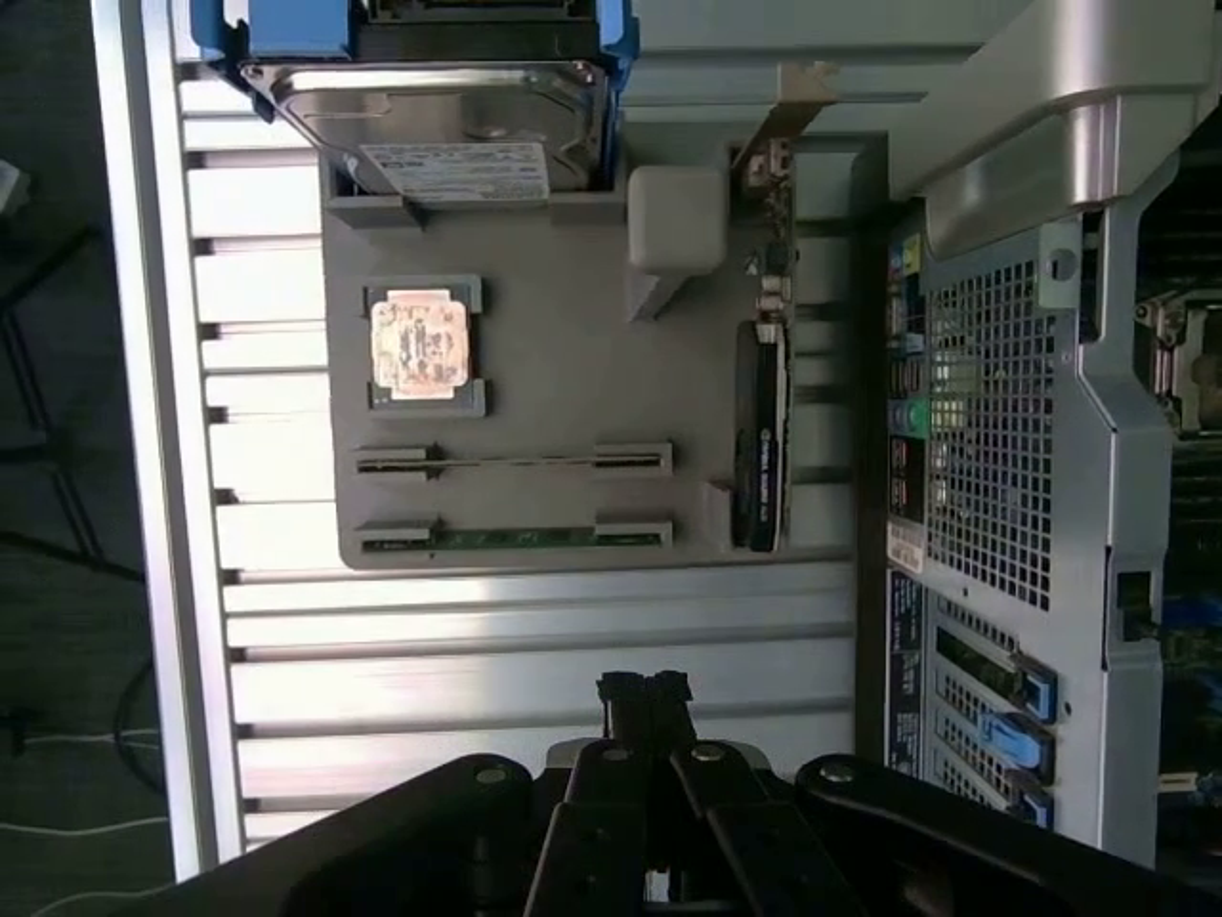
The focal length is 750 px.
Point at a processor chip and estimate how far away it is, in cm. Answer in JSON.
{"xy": [417, 325], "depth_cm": 33.8}
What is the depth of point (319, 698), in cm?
37.7
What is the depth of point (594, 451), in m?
0.34
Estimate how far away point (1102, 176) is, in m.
0.20
